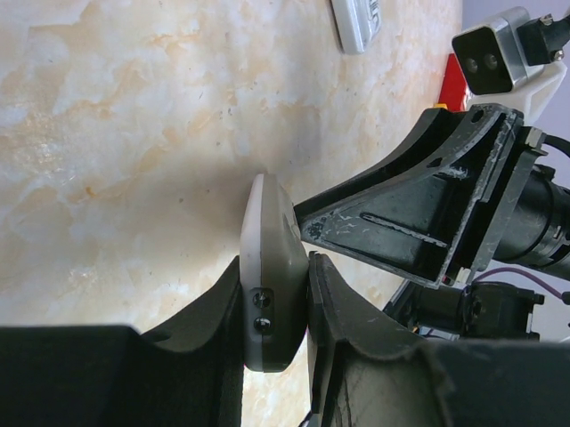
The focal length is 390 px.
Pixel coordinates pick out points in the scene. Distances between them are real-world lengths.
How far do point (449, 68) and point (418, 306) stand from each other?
0.349m

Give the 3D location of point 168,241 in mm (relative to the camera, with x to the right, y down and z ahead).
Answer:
(-57, 14, 187)

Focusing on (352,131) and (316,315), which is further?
(352,131)

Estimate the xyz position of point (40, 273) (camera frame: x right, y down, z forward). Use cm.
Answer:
(-9.0, 2.2, 14.0)

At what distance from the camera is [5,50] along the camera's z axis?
12.2 cm

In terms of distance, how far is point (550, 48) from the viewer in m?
0.204

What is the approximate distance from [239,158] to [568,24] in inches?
7.41

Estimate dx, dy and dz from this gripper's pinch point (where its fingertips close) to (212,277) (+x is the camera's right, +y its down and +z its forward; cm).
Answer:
(-4.0, 1.7, 6.6)

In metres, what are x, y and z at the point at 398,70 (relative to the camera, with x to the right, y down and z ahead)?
(0.122, -0.153, 0.411)

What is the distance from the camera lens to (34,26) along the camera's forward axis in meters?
0.128

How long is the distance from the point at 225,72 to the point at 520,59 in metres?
0.162

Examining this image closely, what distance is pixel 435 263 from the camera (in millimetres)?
208

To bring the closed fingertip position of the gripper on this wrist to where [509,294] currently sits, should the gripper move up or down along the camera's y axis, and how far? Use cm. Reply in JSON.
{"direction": "down", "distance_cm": 7.9}

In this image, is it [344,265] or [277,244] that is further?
[344,265]

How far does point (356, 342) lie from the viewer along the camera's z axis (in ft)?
0.245

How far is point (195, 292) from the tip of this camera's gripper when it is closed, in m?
0.077

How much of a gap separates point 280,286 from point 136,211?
9.0 cm

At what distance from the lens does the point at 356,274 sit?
38.6cm

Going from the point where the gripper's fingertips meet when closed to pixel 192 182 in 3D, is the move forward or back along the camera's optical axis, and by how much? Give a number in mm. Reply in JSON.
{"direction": "forward", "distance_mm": 46}

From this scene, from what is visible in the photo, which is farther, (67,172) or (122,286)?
(122,286)

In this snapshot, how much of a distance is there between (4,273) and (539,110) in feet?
0.861

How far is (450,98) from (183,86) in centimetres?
47.4

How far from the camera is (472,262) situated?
0.676 ft

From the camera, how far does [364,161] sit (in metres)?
0.367

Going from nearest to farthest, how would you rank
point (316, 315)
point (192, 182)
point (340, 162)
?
point (316, 315) < point (192, 182) < point (340, 162)

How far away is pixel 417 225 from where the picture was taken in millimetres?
213

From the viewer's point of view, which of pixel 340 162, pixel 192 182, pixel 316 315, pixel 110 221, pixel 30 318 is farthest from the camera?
pixel 340 162
